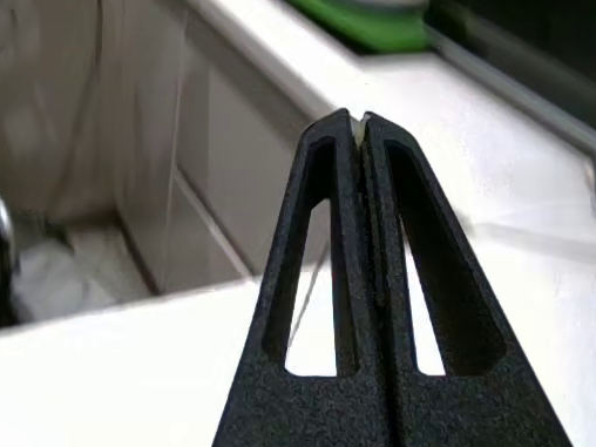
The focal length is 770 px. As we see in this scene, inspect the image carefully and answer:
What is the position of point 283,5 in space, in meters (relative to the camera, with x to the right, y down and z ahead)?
(-0.023, -0.348, 1.207)

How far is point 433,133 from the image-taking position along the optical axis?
909mm

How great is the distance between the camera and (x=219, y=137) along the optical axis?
1.32 m

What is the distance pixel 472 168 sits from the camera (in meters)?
0.84

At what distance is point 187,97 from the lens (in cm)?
143.8

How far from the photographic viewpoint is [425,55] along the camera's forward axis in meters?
1.10

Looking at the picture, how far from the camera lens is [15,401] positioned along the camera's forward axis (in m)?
0.49

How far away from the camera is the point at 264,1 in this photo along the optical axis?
3.980ft

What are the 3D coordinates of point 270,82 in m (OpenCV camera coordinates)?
(-0.040, -0.207, 1.117)

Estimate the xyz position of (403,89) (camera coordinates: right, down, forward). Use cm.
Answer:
(13.8, -17.5, 99.8)

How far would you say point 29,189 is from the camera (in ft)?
6.19

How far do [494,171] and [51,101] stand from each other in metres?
1.23

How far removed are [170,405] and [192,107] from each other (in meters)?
0.97

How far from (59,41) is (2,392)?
4.399ft

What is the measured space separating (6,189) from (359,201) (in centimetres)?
189.0

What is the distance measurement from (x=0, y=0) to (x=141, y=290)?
0.72m

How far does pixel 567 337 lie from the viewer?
2.054ft
